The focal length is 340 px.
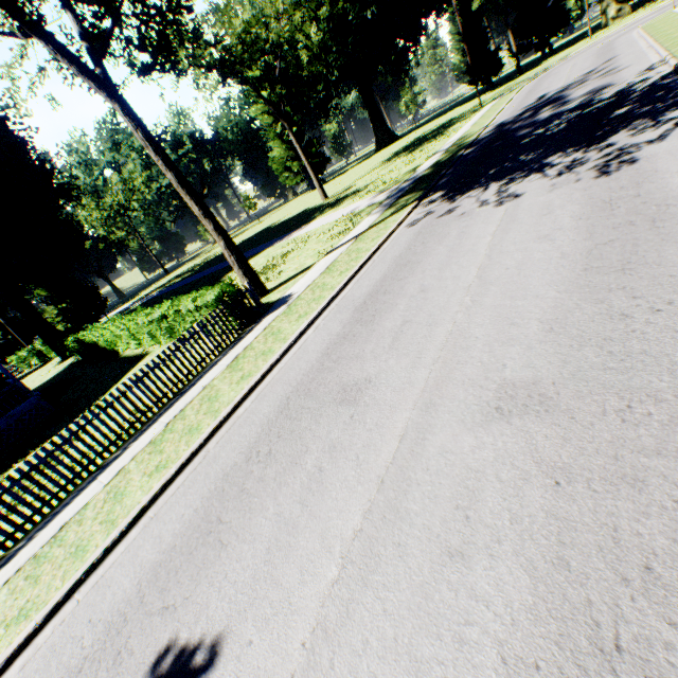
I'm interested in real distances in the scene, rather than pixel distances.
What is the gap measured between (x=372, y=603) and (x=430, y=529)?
2.86 feet

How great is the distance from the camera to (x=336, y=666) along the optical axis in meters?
2.92

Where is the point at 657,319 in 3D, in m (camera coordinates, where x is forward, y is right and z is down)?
(4.21, 3.96, -0.24)

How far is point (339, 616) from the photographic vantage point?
323cm

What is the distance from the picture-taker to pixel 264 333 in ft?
35.0

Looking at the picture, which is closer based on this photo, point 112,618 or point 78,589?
point 112,618

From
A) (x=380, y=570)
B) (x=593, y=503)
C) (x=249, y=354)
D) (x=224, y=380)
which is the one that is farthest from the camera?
(x=249, y=354)

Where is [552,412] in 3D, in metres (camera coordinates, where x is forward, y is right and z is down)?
(3.88, 2.44, 0.84)

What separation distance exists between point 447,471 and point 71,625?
5693 millimetres

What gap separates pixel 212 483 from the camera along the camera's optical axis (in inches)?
231

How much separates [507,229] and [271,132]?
62.4 metres

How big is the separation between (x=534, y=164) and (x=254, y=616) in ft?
47.2

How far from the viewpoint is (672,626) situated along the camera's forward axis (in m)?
2.23

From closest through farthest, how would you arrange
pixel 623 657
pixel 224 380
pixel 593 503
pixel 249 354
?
pixel 623 657
pixel 593 503
pixel 224 380
pixel 249 354

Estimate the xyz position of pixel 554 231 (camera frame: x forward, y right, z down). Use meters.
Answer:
(7.25, 4.61, -2.30)

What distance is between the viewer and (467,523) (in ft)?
11.0

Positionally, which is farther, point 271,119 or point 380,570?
point 271,119

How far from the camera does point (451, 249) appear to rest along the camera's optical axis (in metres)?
9.17

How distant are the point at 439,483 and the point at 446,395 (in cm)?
140

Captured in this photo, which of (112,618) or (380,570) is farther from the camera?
(112,618)

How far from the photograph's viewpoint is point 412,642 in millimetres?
2805

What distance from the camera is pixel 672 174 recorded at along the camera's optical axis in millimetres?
6844

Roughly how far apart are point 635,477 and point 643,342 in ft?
6.15
